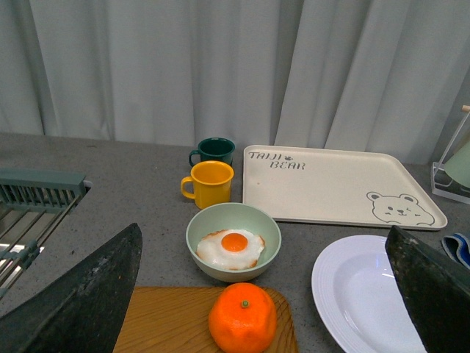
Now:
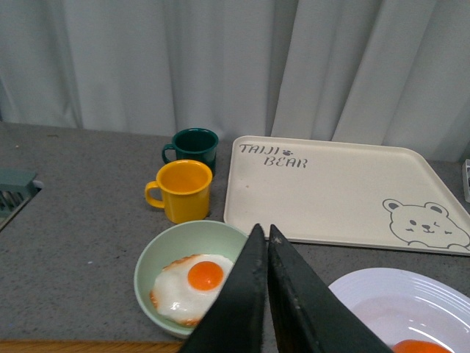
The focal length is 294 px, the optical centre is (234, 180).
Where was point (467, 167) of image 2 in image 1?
[434, 168]
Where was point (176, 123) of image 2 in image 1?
[195, 136]
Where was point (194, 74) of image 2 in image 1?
[212, 95]
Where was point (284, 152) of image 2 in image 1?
[286, 158]
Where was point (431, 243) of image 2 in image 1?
[404, 222]
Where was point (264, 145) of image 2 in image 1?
[268, 153]
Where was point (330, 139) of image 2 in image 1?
[323, 146]
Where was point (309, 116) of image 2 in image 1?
[305, 128]
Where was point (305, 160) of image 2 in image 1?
[303, 164]
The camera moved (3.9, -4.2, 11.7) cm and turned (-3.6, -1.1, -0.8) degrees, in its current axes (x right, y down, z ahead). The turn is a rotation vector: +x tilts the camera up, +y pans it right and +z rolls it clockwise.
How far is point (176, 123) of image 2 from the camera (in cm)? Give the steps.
Match in image 1: (195, 136)
Lens distortion: small
Without the rotation = (195, 136) rotated by (3.6, 1.1, 0.8) degrees = (201, 117)
Parallax in x = 201 - 176 = 25 px
Pixels from centre = 201 - 234 = -33 px
Depth = (focal length * move right - pixels from centre * move ahead) / parallax = (294 * 3.9 - (-33) * 11.7) / 25 = (1146.6 - (-386.1)) / 25 = 1532.7 / 25 = 61.3 cm
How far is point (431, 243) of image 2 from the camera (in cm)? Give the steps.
Match in image 1: (404, 222)
Lens distortion: small
Without the rotation = (404, 222) rotated by (3.6, 1.1, 0.8) degrees = (410, 206)
Parallax in y = 206 - 243 = -37 px
Pixels from centre = 206 - 180 = 26 px
Depth = (focal length * move down - pixels from centre * move ahead) / parallax = (294 * (-4.2) - 26 * 11.7) / (-37) = (-1234.8 - 304.2) / (-37) = -1539 / (-37) = 41.6 cm
